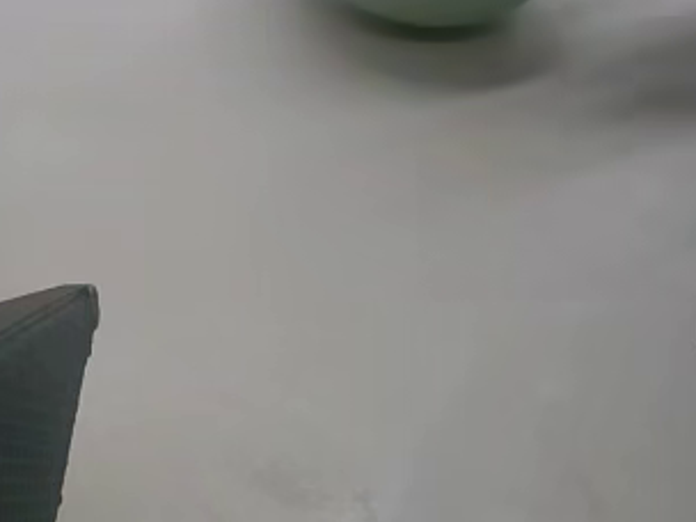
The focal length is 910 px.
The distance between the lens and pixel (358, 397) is 0.26 metres.
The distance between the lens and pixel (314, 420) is 0.25 metres.
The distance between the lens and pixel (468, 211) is 0.32 metres.
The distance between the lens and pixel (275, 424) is 0.25 metres.
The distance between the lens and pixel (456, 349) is 0.28 metres.
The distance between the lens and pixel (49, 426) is 0.09 metres.
